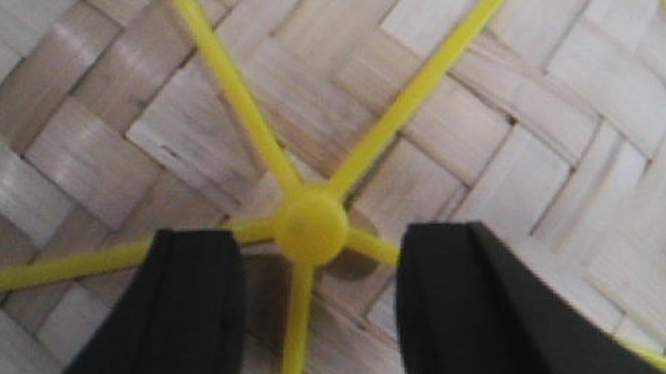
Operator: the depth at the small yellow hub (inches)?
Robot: 5.3
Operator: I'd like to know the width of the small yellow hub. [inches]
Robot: 0.6
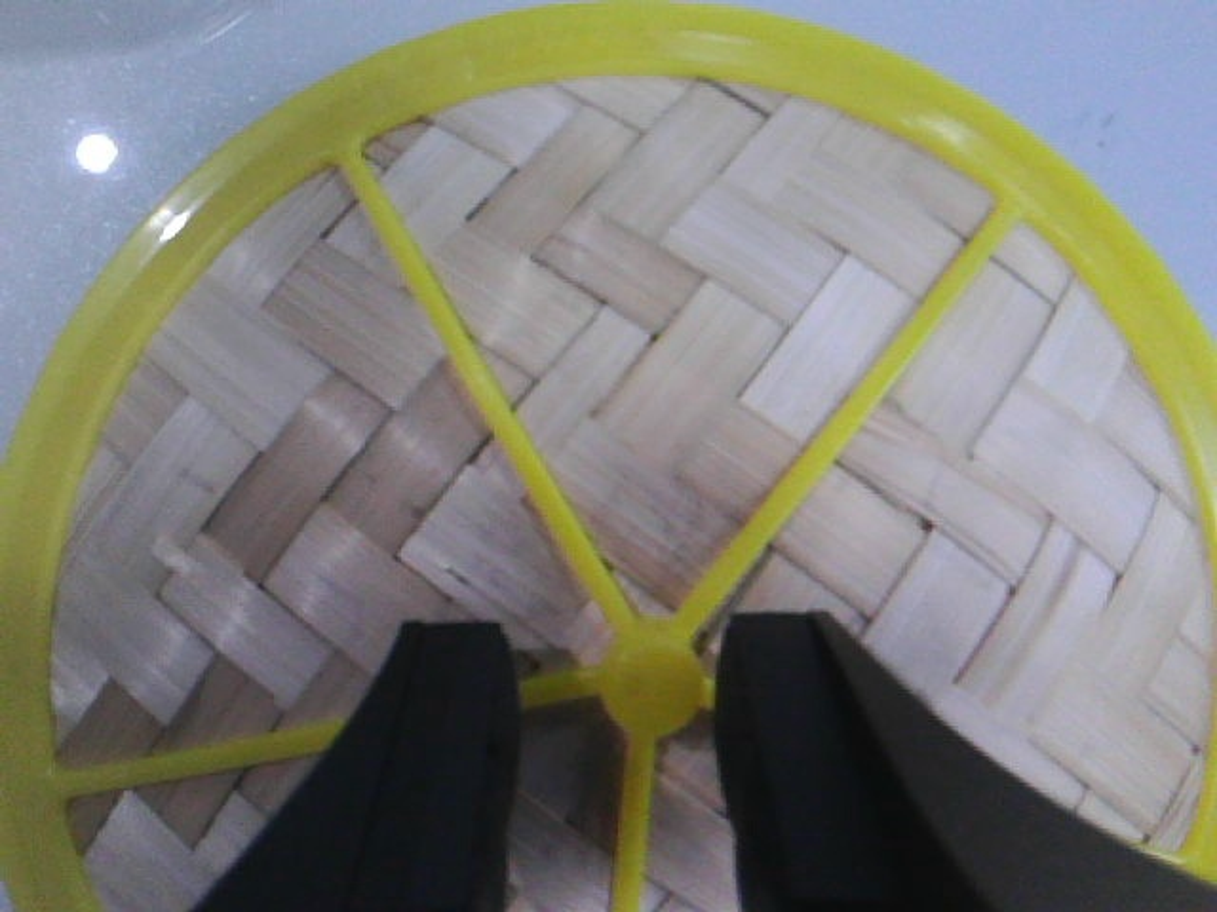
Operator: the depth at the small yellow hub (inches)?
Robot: 5.2
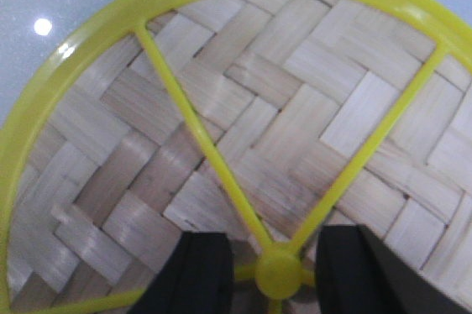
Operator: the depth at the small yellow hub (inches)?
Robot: 4.8
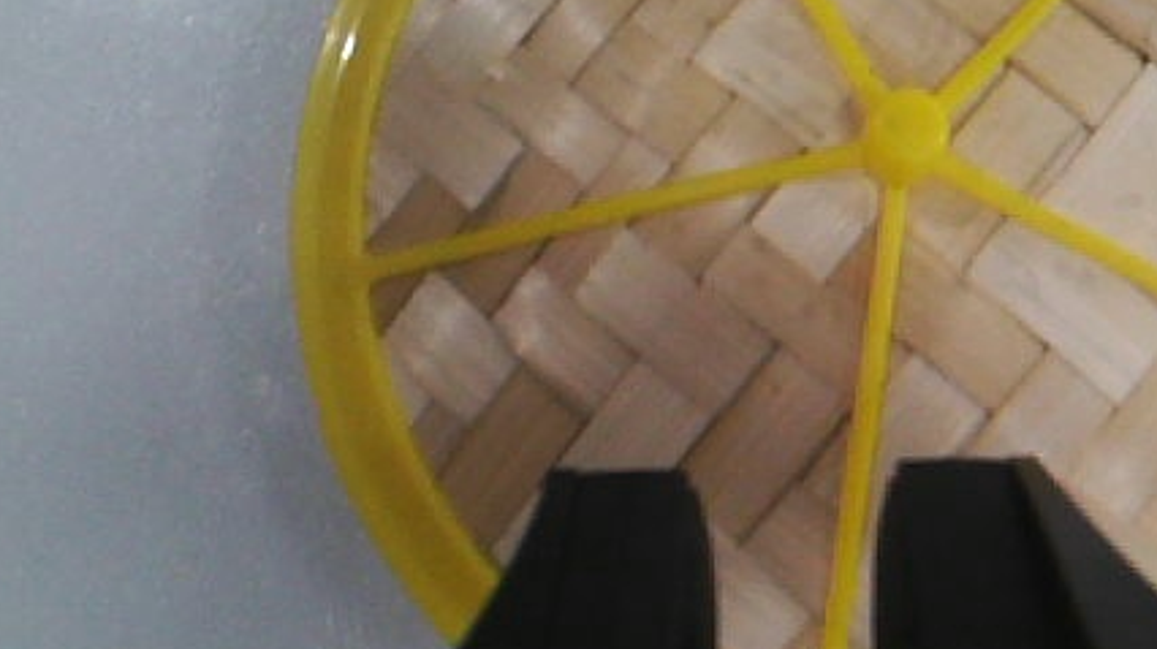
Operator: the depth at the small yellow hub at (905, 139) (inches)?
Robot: 8.7
